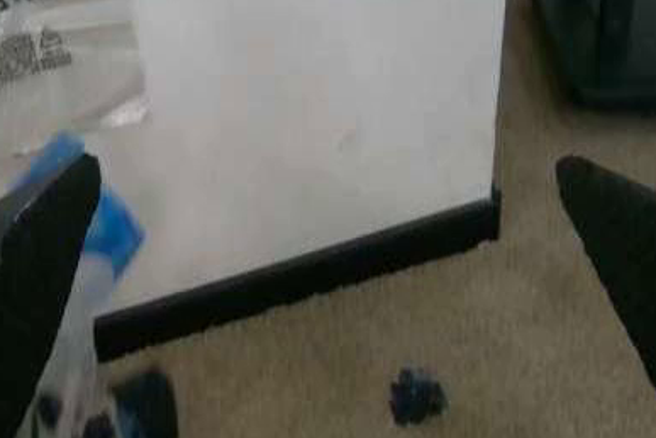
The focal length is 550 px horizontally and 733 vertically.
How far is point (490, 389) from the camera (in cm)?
56.9
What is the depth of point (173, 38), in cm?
52.5
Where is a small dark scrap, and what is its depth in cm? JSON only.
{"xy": [419, 398], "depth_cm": 56.9}
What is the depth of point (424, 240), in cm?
68.0
